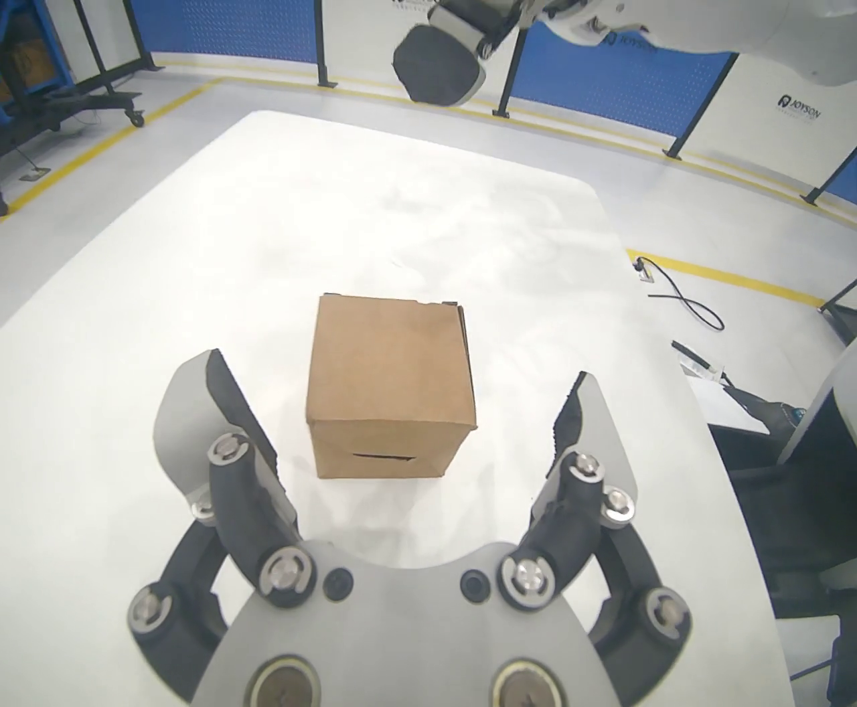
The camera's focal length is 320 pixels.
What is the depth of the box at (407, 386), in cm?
14.6
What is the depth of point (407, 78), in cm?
20.3
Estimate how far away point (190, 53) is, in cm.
235.8
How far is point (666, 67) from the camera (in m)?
2.035
